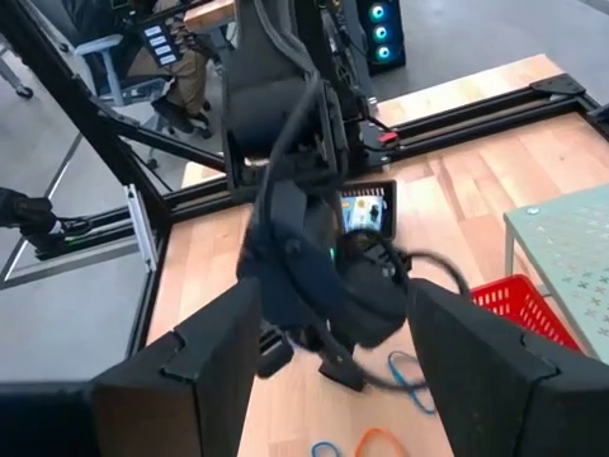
Depth-wise, of point 149,180 and point 194,24, the nearer is point 149,180.
From the viewpoint of this photo, point 154,48 is 182 cm away.
Straight-line distance, point 194,24 to point 212,108: 98 cm.
From the viewpoint of this photo, point 582,45 is 218 cm away.
Comparing how far point 212,108 and point 226,317 are from the camera, the farther is point 212,108.
Point 135,192 has a depth from the camera of 70 cm.
The segment joining point 226,317 and point 135,192 has a length of 68 cm.
